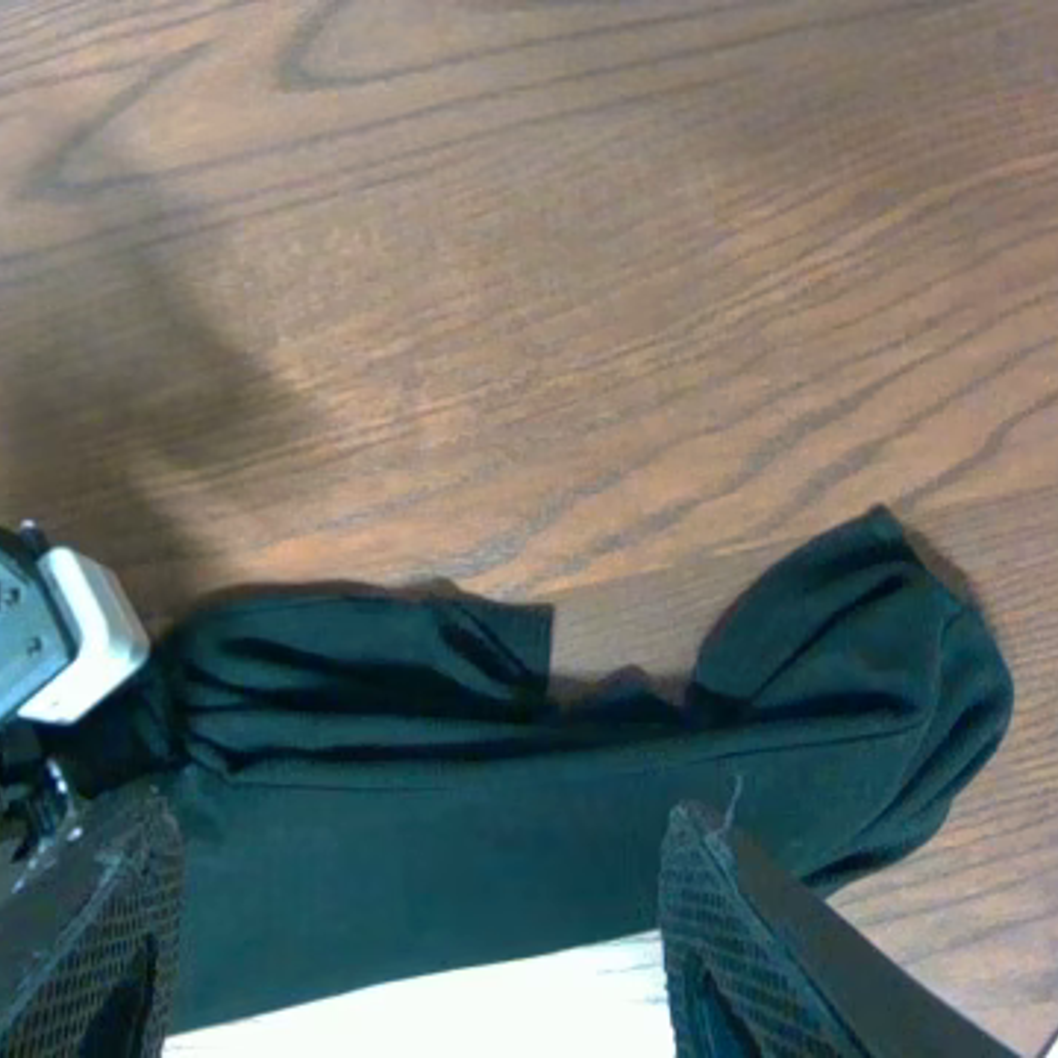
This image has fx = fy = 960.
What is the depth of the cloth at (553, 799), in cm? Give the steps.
Physical size ≈ 13.5 cm
Edges: (511, 606), (584, 942)
Size in the image = √((584 - 511)² + (942 - 606)²) = 344 px
Depth = focal length × physical size / size in the image = 960 × 13.5 / 344 = 37.7 cm
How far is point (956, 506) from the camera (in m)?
0.357
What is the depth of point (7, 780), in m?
0.312
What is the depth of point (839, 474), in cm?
36.8
